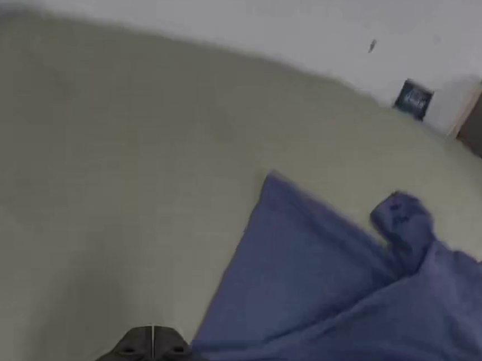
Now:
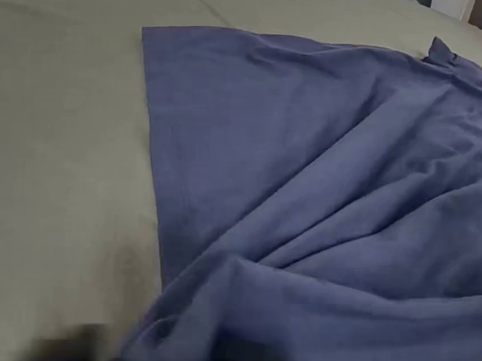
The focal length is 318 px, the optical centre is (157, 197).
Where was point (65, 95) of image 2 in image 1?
[99, 197]
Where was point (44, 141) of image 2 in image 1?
[81, 237]
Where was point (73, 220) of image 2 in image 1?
[101, 309]
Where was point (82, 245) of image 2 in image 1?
[106, 329]
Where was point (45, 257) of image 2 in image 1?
[79, 332]
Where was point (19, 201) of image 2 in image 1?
[61, 285]
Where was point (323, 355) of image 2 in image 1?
out of view
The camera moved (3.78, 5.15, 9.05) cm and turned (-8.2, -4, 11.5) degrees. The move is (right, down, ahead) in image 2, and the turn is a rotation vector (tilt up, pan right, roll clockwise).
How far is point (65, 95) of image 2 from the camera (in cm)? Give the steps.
In image 1: (99, 197)
Lens distortion: too large to triangulate
Depth by eye: about 27.1 cm
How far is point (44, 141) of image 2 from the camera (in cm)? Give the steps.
In image 1: (81, 237)
Lens distortion: too large to triangulate
Depth by eye: about 23.5 cm
